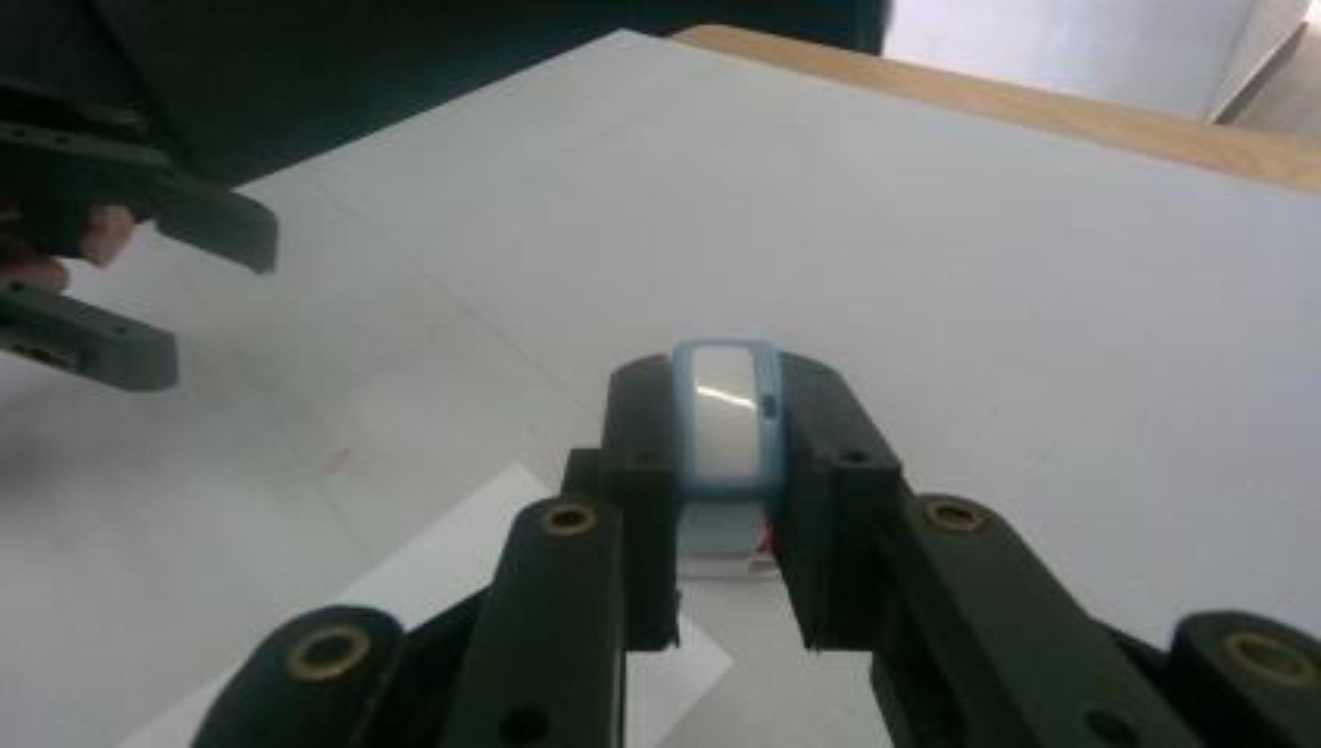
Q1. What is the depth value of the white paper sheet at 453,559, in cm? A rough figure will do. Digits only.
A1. 22

